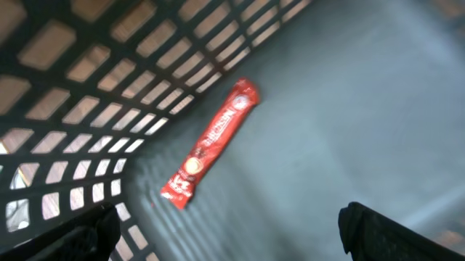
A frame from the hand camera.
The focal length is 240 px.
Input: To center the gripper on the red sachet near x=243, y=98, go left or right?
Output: Right, I think.
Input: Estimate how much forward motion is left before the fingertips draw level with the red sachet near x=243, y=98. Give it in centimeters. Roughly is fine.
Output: That'd be 16 centimeters.
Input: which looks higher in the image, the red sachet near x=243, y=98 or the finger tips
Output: The red sachet near x=243, y=98 is higher in the image.
